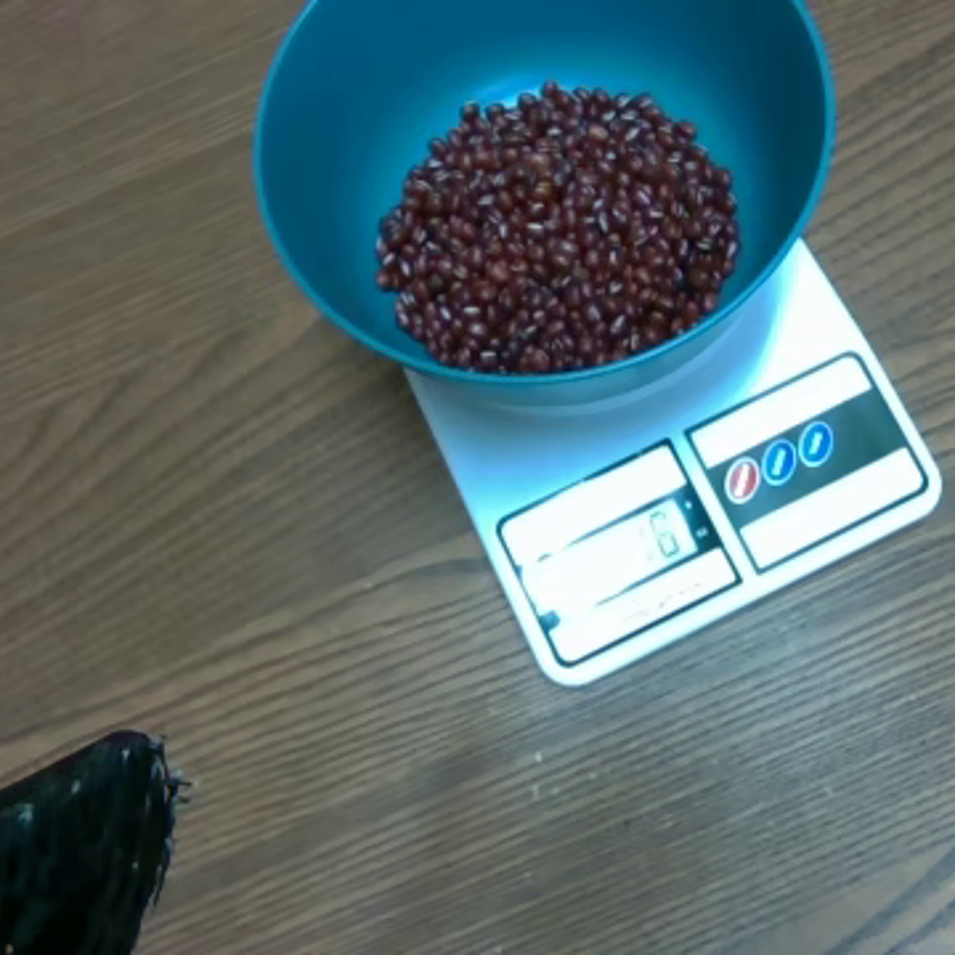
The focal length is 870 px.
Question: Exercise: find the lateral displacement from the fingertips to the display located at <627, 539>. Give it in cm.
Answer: right 1.4 centimeters

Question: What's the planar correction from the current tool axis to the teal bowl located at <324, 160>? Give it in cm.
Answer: left 8.5 centimeters, up 4.3 centimeters

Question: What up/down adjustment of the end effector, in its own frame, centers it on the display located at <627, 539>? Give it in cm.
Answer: down 7.6 centimeters

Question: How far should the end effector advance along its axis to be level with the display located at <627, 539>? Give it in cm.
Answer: about 18.6 centimeters

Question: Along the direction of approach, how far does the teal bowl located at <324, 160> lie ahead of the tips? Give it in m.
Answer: about 0.222 meters

